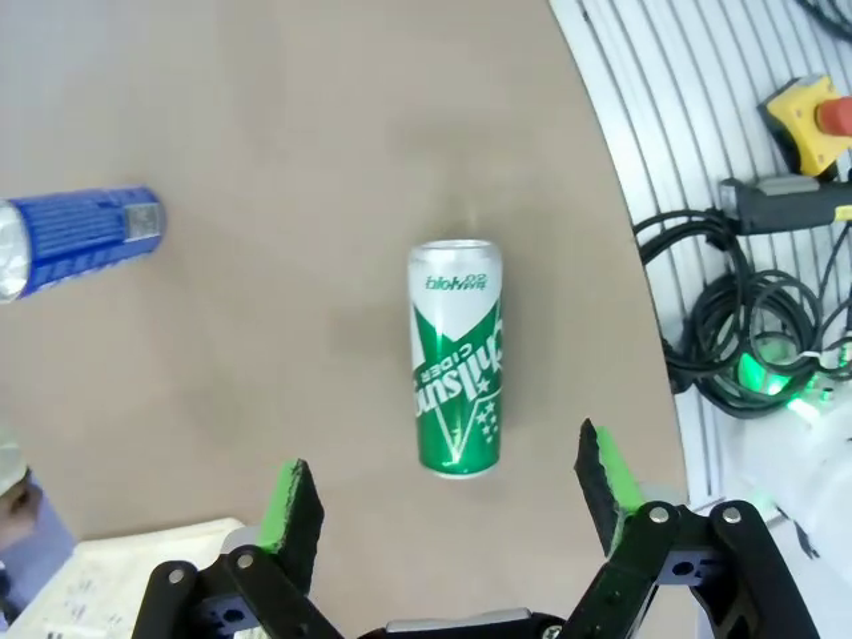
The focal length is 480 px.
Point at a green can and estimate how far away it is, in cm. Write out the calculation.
Pixel: (457, 357)
Endpoints: (412, 358), (501, 358)
Apparent span = 501 - 412 = 89 px
True span ~ 4.9 cm
Distance from the camera = focal length * true span / apparent span = 480 * 4.9 / 89 = 26.4 cm
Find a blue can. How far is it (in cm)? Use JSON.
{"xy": [80, 240], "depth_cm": 20.6}
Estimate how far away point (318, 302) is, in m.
0.30
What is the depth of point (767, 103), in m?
0.35
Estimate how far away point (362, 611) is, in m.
0.38
